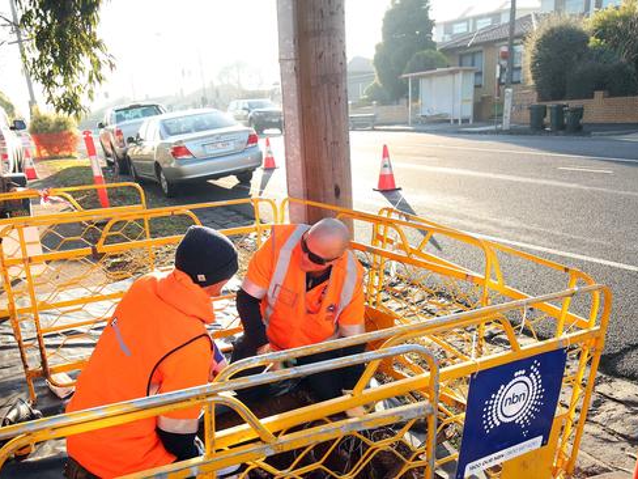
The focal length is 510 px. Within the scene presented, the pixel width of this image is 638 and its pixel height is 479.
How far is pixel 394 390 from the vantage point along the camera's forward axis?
1.72 meters

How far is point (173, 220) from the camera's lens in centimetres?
828

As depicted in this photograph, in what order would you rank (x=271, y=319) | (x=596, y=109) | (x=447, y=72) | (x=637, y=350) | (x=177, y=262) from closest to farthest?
(x=177, y=262) → (x=271, y=319) → (x=637, y=350) → (x=596, y=109) → (x=447, y=72)

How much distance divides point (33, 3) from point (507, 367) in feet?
20.2

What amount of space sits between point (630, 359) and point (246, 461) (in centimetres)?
321

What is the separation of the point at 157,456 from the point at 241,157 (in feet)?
26.7

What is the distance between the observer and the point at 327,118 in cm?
379

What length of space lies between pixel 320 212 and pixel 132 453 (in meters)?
2.57

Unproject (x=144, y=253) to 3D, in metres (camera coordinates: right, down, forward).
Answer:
(-2.25, 0.18, 6.52)

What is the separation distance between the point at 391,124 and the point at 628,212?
25.2 meters

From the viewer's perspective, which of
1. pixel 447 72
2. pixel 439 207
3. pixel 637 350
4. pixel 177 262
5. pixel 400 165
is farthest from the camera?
pixel 447 72

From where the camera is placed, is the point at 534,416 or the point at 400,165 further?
the point at 400,165

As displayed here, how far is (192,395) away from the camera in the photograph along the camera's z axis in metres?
1.43

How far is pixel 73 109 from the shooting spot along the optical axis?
260 inches

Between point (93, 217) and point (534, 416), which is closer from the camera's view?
point (534, 416)

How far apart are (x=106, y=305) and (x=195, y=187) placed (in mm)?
6145

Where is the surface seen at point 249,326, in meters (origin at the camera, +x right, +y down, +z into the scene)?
(-0.42, 0.52, 3.06)

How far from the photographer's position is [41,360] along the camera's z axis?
3.78 metres

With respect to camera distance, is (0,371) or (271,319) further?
(0,371)

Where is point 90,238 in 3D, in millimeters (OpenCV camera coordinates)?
(-3334, -10, 7365)

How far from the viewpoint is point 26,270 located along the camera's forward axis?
11.7 feet

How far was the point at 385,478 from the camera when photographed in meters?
2.55

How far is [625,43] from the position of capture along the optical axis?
22.5m
